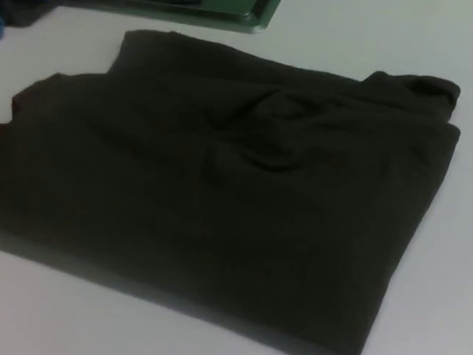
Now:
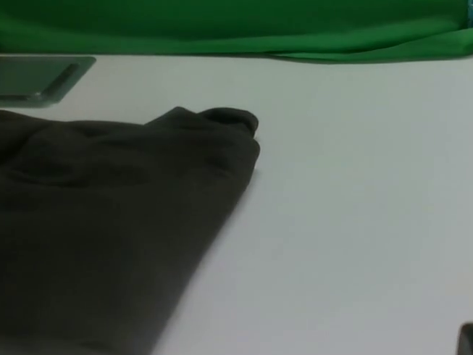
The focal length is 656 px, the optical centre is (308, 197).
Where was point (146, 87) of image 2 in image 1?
[348, 11]
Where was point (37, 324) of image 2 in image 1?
[272, 320]
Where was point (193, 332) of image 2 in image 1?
[393, 342]
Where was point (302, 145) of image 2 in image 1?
out of view
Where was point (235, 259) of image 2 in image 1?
[431, 266]
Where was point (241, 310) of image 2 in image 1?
[435, 327]
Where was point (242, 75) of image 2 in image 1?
[445, 5]
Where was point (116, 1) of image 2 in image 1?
out of view
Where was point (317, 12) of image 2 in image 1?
out of view
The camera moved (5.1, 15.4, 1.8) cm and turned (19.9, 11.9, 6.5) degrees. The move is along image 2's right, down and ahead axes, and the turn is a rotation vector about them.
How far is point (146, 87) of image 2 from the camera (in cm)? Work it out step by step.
Same point in image 1: (348, 11)
Lens distortion: small
Without the rotation = (348, 11) rotated by (-19.9, -11.9, -6.5) degrees = (203, 248)
Parallax in y = 248 - 87 = 161 px
Pixels from centre = 248 - 197 = 51 px
Depth = (focal length * move down - pixels from centre * move ahead) / parallax = (656 * 15.4 - 51 * 1.8) / 161 = (10102.4 - 91.8) / 161 = 10010.6 / 161 = 62.2 cm
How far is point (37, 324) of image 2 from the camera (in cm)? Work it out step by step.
Same point in image 1: (272, 320)
Lens distortion: small
Without the rotation = (272, 320) rotated by (-19.9, -11.9, -6.5) degrees = (147, 606)
Parallax in y = 606 - 324 = 282 px
Pixels from centre = 606 - 197 = 409 px
Depth = (focal length * move down - pixels from centre * move ahead) / parallax = (656 * 15.4 - 409 * 1.8) / 282 = (10102.4 - 736.2) / 282 = 9366.2 / 282 = 33.2 cm
